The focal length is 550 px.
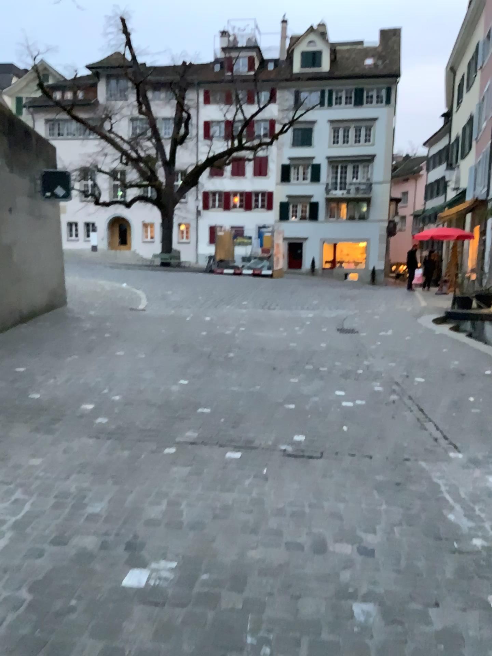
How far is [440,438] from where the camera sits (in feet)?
13.4

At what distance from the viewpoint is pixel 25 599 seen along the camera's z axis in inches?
78.9

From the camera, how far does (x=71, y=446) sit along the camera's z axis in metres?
3.56

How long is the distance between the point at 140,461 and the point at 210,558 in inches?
45.5

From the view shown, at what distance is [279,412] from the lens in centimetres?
455

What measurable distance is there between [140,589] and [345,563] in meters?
0.87

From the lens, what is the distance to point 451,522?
2781mm

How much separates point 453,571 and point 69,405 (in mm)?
3149

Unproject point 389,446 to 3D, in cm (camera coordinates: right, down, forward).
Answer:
(102, 89, 388)

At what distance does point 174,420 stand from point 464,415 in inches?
97.0

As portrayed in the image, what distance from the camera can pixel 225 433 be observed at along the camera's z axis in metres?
3.98

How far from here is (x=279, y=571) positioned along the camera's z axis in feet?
7.43

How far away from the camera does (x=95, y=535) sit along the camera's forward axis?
8.05 ft

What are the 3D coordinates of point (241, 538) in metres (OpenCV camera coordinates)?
(-0.02, 0.99, 2.50)

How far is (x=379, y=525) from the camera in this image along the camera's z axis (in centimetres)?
271

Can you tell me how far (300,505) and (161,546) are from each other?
2.65ft

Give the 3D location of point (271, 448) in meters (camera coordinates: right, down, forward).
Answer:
(0.18, 0.86, 3.71)
